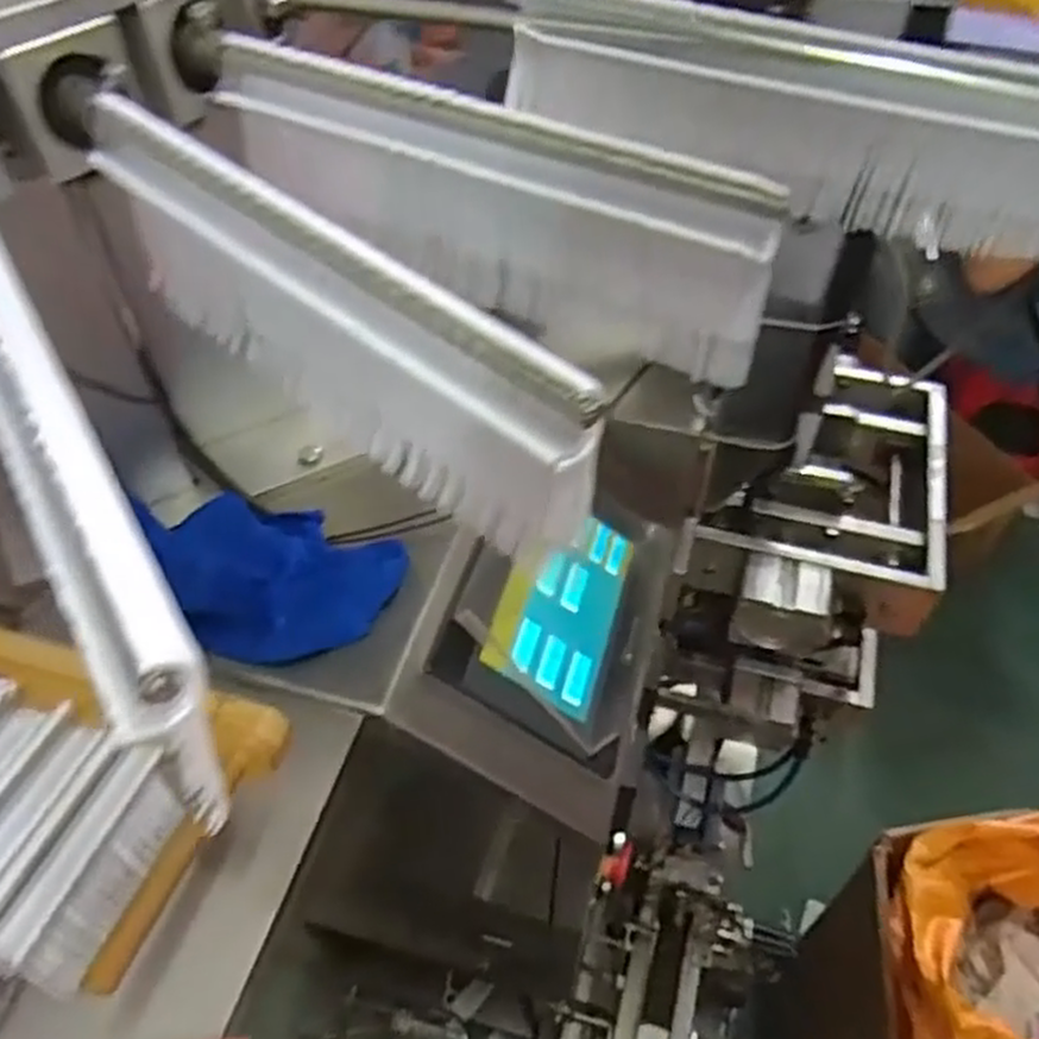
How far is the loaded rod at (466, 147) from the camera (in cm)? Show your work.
Edge pixels: (223, 72), (781, 225)
Actual size ≈ 20.8 cm
Size in the image = √((781 − 223)² + (225 − 72)²) = 579 px
Focal length ≈ 880 px
Distance = focal length × actual size / size in the image = 880 × 20.8 / 579 = 31.6 cm
